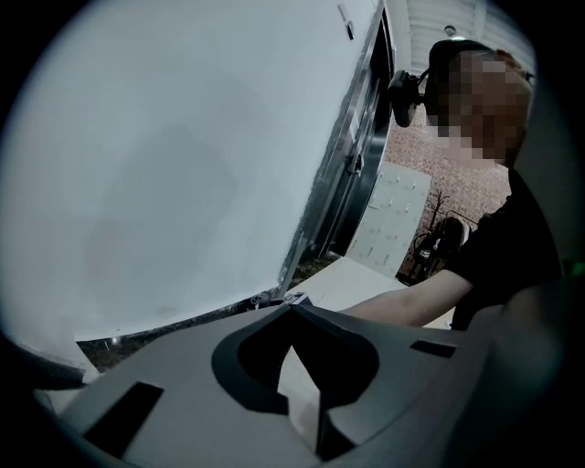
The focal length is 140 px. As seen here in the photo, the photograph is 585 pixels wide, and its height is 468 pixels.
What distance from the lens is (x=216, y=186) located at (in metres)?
0.213

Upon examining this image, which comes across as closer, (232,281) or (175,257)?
(175,257)

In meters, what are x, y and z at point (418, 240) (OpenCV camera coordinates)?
(1.911, 0.169, 1.645)

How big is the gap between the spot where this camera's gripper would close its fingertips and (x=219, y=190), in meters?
0.213

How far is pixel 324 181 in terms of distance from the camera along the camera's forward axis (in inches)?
18.96

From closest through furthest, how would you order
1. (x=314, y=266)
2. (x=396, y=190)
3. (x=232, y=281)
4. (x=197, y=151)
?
(x=197, y=151) < (x=232, y=281) < (x=314, y=266) < (x=396, y=190)

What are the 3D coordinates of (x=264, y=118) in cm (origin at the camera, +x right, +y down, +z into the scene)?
(-5.2, -21.9, 22.5)

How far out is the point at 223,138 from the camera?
186 mm

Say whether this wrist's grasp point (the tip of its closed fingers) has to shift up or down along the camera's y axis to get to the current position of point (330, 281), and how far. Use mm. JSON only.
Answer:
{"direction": "down", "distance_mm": 332}

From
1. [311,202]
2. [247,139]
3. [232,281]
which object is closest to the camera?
[247,139]

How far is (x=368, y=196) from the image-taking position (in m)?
1.825

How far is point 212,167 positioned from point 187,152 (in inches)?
1.84

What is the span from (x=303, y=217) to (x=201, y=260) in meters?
0.355

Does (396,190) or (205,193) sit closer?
(205,193)

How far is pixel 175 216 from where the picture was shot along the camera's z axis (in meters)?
0.175

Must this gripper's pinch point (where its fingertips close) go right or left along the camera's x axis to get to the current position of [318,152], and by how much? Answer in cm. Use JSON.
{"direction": "right", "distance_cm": 8.2}

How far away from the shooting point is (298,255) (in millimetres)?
537

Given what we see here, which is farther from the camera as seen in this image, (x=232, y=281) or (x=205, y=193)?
(x=232, y=281)

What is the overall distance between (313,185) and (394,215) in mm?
1826

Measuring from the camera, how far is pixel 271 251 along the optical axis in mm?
428

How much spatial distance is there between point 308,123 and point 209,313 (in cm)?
57.3

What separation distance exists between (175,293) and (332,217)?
4.451 ft

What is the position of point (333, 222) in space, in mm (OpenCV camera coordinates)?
(429, -73, 1379)

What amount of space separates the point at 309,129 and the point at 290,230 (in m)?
0.320

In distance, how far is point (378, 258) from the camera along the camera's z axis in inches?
68.93

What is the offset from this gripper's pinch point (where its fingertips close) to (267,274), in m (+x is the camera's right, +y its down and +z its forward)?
(-0.090, 0.100, 0.342)

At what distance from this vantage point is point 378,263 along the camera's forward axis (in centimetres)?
174.4
